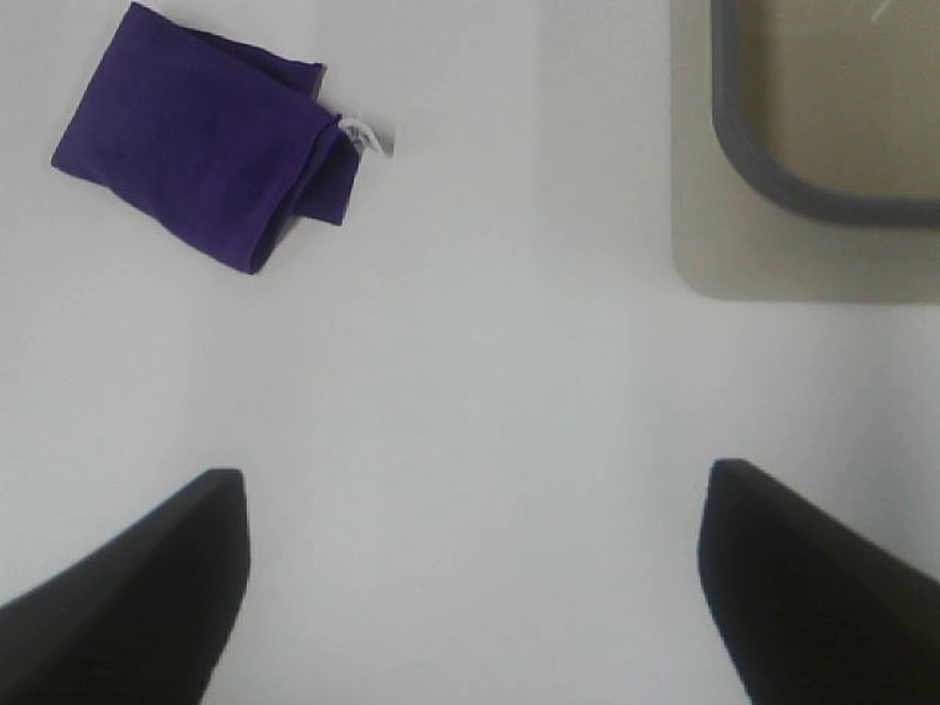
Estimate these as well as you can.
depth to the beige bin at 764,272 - 37 centimetres
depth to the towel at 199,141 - 49 centimetres
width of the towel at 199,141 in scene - 20 centimetres
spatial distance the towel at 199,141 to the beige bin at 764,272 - 36 centimetres
